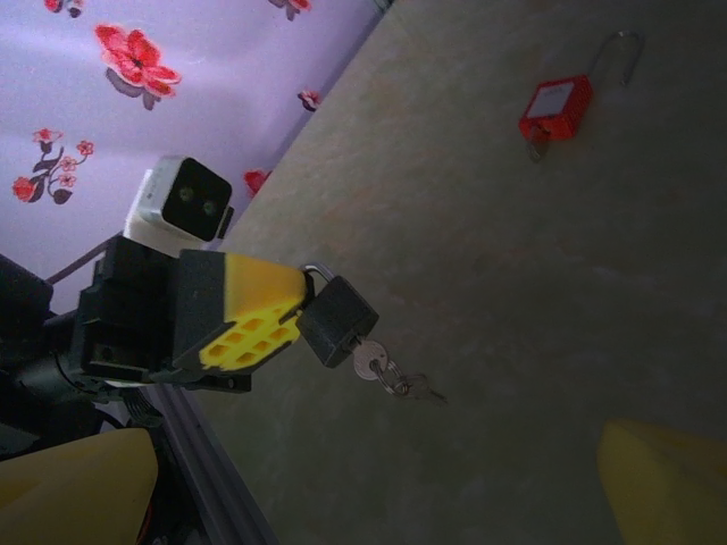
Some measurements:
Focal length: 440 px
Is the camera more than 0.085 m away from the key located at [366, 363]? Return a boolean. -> True
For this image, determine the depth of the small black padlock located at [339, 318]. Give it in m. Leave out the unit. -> 0.193
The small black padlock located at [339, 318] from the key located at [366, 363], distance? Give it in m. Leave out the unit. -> 0.023
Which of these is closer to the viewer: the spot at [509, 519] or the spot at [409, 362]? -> spot at [509, 519]
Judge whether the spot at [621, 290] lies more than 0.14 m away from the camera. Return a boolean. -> True
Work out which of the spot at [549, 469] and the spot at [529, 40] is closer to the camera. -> spot at [549, 469]
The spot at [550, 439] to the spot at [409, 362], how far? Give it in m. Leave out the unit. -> 0.111
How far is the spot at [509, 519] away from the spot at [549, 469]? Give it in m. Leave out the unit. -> 0.032
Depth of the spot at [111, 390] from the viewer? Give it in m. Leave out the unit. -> 0.247
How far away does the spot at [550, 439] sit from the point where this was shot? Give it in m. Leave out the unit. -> 0.229
